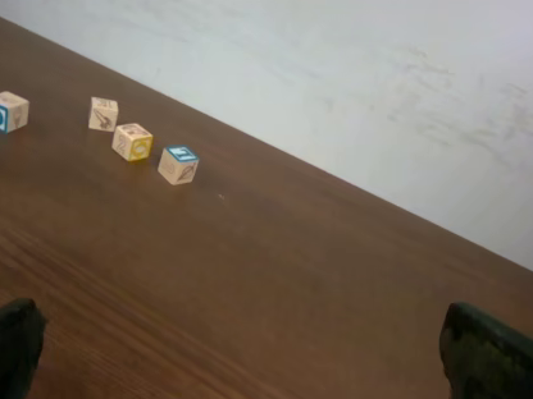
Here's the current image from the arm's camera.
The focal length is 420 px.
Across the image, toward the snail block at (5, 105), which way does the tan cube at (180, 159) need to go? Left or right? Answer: left
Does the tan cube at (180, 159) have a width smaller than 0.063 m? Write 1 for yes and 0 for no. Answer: 1
